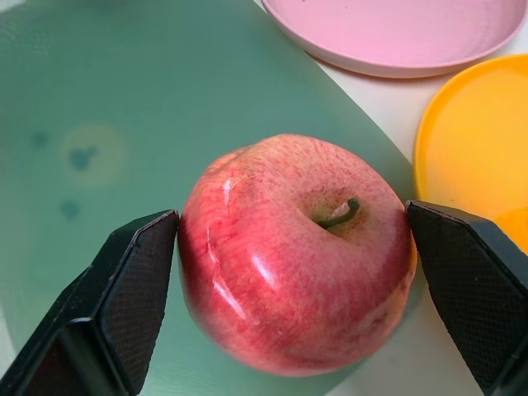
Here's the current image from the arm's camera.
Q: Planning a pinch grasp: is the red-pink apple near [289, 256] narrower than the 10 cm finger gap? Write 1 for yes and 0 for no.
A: 1
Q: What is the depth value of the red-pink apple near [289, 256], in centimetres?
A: 7.8 cm.
